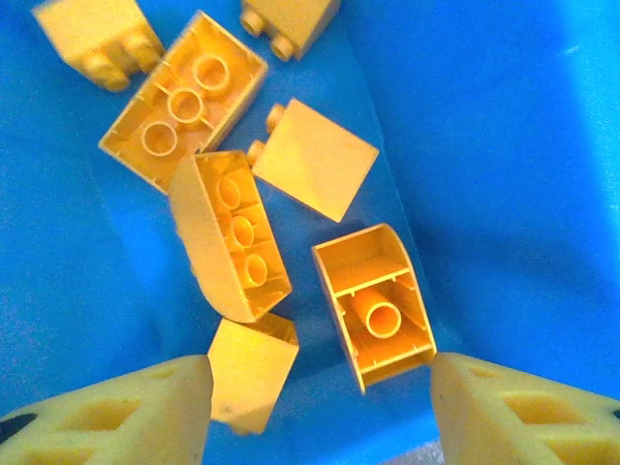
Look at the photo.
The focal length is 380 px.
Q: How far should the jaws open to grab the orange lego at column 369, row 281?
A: Around 3 centimeters
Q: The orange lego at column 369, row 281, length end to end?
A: Around 6 centimeters
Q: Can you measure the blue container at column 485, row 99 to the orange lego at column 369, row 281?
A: Around 7 centimeters
